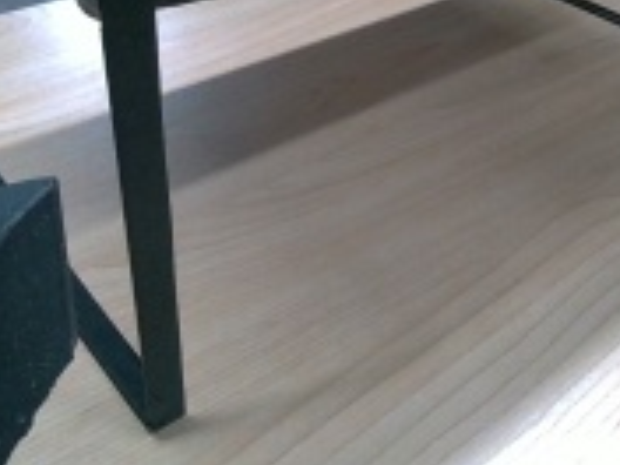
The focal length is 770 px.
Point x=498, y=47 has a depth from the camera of 60.7 cm.
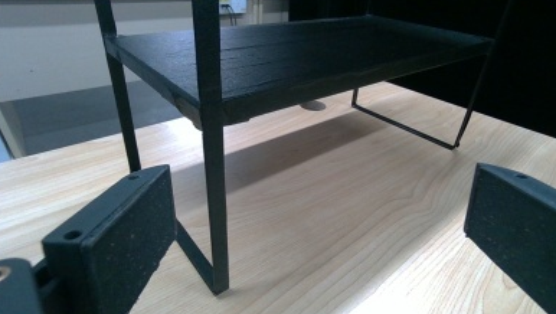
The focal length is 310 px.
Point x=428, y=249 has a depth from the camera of 37.7 cm.
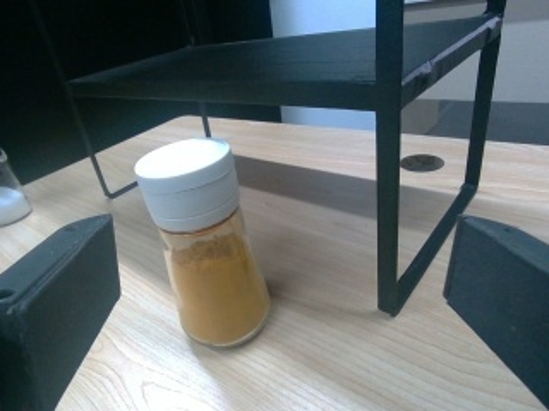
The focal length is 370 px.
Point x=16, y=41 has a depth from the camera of 83.9 cm.
